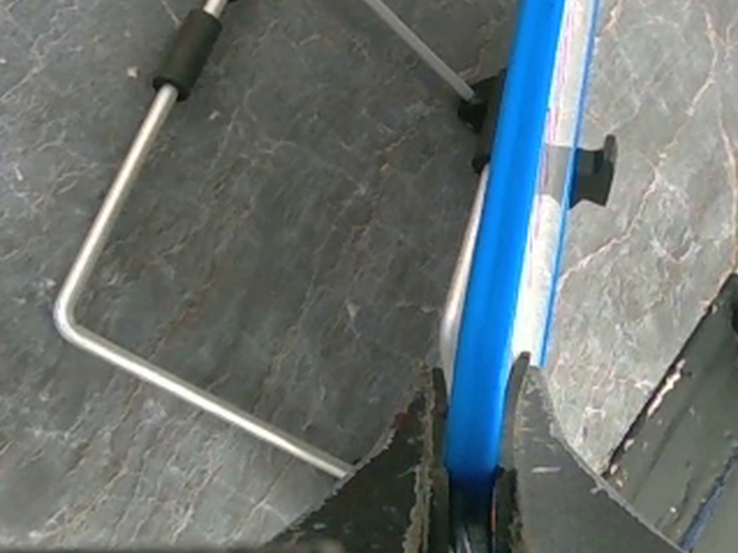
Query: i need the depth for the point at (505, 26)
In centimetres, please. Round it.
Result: 37 cm
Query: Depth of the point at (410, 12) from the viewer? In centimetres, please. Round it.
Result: 34 cm
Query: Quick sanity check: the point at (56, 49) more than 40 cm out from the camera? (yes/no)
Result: No
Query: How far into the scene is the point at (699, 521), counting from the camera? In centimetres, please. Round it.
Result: 40 cm
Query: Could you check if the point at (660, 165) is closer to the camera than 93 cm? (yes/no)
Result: Yes
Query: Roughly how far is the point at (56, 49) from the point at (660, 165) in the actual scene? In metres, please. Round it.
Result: 0.29 m
